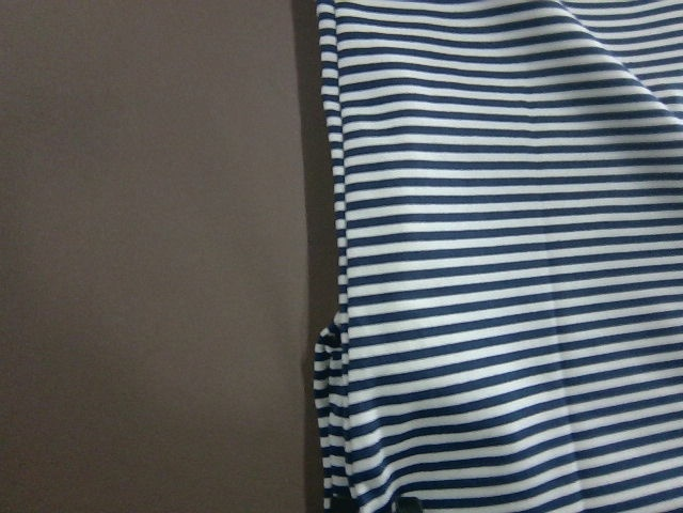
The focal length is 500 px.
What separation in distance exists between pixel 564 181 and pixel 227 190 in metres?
0.13

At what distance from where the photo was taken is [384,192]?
177 millimetres

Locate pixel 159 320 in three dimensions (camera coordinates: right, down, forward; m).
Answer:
(-0.060, 0.020, 0.163)

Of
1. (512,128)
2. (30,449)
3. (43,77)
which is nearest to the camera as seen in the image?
(30,449)

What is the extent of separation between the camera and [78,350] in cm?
15.7

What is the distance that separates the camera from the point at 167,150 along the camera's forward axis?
0.17m

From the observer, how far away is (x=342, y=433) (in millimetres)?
162

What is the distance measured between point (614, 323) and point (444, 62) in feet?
0.40

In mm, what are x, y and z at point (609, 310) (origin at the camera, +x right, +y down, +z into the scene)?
(103, 20, 190)

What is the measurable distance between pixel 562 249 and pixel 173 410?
0.15 metres

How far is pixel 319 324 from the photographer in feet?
0.57

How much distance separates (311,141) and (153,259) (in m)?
0.07

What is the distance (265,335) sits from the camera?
0.17 meters

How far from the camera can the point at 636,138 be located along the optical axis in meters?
0.20

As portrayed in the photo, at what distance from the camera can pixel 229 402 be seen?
163 millimetres

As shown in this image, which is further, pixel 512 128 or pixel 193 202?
pixel 512 128

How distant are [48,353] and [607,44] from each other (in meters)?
0.25

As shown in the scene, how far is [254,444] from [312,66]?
0.14m

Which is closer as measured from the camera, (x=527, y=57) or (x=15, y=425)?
(x=15, y=425)

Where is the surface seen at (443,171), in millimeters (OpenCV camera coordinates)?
(38, -33, 185)

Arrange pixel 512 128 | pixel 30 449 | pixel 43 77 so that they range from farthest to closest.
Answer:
pixel 512 128 → pixel 43 77 → pixel 30 449

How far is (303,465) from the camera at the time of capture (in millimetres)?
163

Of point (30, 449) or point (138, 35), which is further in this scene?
point (138, 35)
